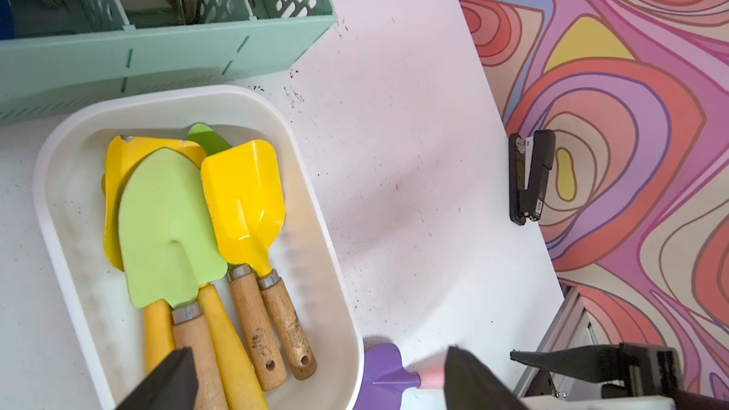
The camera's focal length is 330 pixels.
Query: If someone looked at this image through the back of the sheet, on which side of the yellow shovel near 238,171 would they see the purple shovel near 387,378, left or right?
Result: left
Query: Suppose a half-photo thumbnail must include the yellow shovel near 238,171. Which half, left or right, should it show?
Result: left
